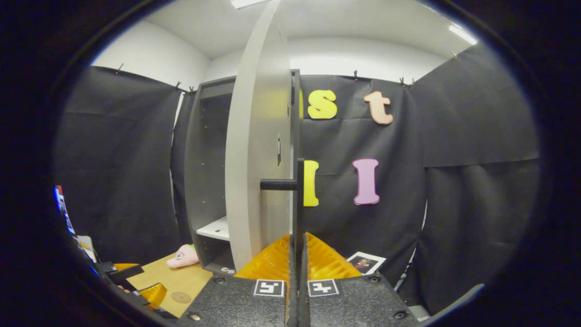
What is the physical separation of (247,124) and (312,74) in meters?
1.278

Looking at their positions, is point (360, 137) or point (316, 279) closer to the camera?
point (316, 279)

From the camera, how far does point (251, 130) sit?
0.104 m

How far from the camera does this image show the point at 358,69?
1056 mm

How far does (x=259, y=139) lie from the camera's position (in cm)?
12.6

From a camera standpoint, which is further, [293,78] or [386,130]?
[386,130]

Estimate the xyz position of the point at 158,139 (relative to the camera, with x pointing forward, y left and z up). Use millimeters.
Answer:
(815, 877, 194)

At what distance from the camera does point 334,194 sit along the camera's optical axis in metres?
0.953

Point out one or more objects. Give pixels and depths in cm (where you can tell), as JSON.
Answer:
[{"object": "black door handle", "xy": [298, 208]}, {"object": "booklet", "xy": [365, 262], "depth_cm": 58.6}]

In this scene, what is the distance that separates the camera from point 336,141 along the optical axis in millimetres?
999

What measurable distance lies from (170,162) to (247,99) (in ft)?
3.830

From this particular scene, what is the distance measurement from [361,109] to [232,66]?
1259 millimetres

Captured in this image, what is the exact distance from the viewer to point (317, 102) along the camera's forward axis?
3.409ft

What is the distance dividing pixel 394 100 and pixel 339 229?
1098 mm

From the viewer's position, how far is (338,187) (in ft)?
3.123

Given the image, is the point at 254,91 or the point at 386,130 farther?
the point at 386,130

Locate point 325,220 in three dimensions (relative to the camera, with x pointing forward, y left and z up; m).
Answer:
(0.947, -0.222, -0.406)

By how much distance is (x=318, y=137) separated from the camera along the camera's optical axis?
3.321 ft
